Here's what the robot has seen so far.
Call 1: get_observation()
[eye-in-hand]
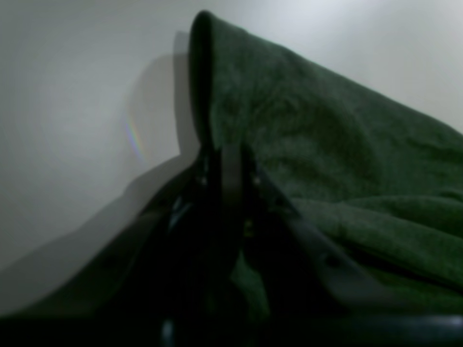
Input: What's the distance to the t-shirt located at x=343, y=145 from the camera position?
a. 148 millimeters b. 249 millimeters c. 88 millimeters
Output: a
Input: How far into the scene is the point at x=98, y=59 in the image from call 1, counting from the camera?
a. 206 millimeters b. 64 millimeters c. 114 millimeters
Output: c
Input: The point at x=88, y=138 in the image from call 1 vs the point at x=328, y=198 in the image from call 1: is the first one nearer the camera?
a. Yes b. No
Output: a
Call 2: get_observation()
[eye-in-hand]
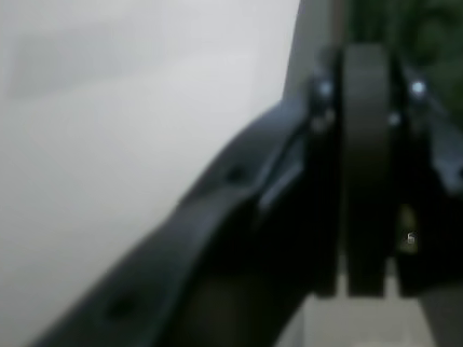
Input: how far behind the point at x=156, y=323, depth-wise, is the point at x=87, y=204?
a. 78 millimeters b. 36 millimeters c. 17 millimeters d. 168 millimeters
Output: a
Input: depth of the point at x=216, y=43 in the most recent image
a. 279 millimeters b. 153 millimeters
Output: b
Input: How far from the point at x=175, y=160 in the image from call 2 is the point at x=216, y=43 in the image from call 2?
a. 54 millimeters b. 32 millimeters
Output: b
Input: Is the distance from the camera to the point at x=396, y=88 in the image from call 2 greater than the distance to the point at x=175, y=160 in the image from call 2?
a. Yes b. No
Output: b
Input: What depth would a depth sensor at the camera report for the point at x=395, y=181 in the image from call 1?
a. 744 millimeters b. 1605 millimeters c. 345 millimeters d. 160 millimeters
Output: d
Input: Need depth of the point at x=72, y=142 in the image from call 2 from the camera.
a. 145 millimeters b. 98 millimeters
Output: a
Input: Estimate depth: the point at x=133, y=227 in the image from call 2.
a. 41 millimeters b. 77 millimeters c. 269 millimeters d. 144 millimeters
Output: d
